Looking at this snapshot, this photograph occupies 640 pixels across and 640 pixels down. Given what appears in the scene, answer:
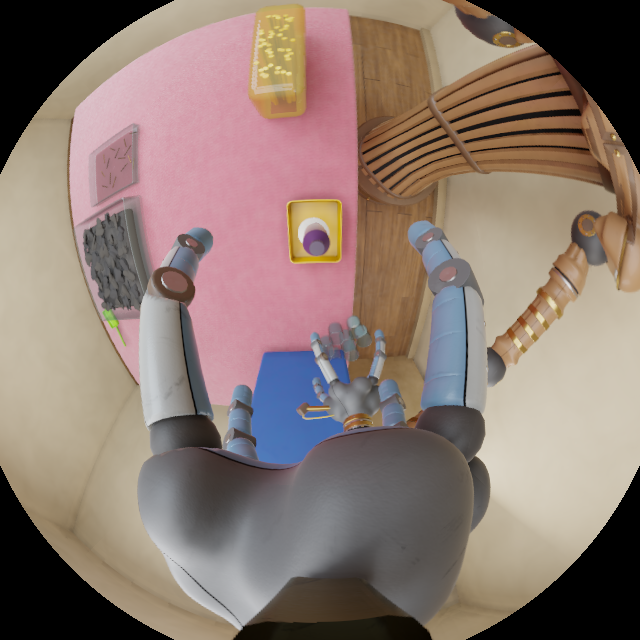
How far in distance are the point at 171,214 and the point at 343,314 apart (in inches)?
33.86

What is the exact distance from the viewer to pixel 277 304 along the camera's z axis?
2.886 feet

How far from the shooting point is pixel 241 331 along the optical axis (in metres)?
0.94

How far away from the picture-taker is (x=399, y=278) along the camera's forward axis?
1621mm

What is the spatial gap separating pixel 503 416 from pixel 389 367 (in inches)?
47.59

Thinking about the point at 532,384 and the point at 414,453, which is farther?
the point at 532,384

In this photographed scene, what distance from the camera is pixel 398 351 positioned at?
203.4 centimetres

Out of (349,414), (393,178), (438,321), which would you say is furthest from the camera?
(393,178)

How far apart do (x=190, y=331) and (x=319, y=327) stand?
0.88 metres

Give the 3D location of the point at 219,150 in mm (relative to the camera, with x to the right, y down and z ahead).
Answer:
(-364, -614, 532)

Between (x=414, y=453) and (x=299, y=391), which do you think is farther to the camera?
(x=299, y=391)

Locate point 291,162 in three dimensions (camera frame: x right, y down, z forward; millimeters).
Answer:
(-99, -545, 588)

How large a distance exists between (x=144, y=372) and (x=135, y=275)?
1009mm

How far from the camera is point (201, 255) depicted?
0.10m

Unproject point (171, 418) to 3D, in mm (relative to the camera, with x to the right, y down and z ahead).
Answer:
(-40, 27, 43)

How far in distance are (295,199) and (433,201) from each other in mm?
1234

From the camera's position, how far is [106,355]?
5.739 ft

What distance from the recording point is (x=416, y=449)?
1.08 inches

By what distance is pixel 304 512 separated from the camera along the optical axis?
0.073ft

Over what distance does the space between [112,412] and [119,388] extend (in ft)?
1.23

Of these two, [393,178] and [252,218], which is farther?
[393,178]

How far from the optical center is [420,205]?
4.280ft

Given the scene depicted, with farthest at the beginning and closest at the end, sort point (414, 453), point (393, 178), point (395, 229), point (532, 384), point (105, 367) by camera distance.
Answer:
point (105, 367), point (395, 229), point (393, 178), point (532, 384), point (414, 453)
